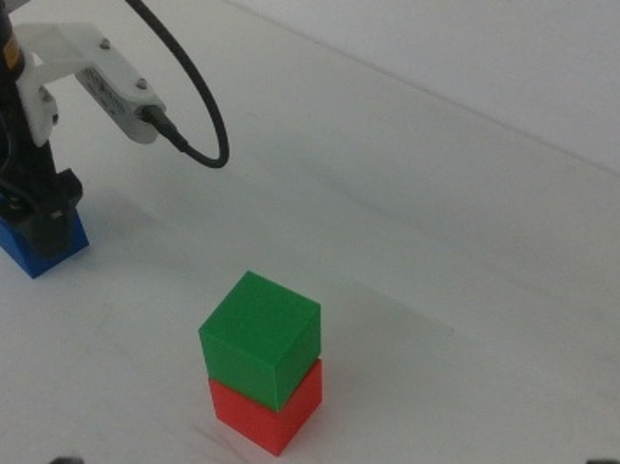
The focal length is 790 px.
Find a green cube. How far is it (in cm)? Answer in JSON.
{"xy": [261, 330], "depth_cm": 43.2}
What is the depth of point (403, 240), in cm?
60.0
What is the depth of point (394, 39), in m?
0.711
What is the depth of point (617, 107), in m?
0.613
